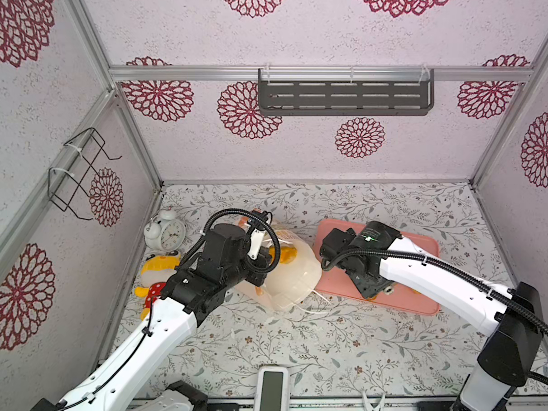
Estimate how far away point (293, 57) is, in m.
0.93
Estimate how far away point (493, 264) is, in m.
1.02
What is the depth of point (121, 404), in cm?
43.8
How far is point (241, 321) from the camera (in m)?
0.91
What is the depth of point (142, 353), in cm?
45.5
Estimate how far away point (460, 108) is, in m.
1.07
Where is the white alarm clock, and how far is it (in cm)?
(167, 233), 99.9 cm
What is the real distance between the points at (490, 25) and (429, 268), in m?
0.74
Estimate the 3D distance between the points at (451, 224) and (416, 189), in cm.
18.3
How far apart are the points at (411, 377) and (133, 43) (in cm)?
112.0
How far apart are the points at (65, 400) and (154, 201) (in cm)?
91.8
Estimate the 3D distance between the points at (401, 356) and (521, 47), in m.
0.88
